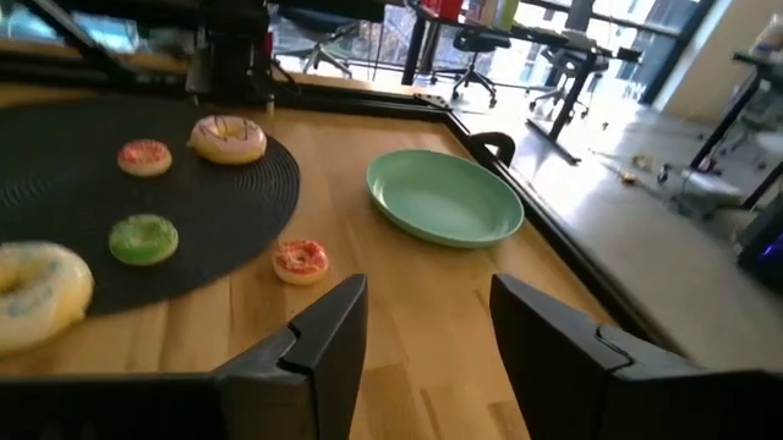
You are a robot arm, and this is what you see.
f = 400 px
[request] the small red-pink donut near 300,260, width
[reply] 4.7 centimeters
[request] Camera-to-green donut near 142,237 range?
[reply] 32.1 centimeters
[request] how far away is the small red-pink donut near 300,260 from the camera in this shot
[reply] 35.1 centimeters
